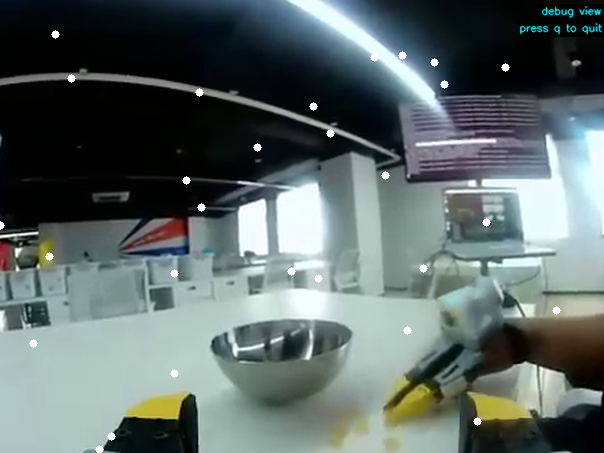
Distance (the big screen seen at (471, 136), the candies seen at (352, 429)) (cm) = 104
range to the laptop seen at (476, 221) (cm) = 94
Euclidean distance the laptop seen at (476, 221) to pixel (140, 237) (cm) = 701
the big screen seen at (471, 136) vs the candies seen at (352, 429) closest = candies
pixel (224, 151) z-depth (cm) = 450
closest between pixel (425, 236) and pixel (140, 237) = pixel (425, 236)
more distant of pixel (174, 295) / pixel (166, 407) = pixel (174, 295)
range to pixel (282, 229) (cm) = 575
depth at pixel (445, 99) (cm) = 95
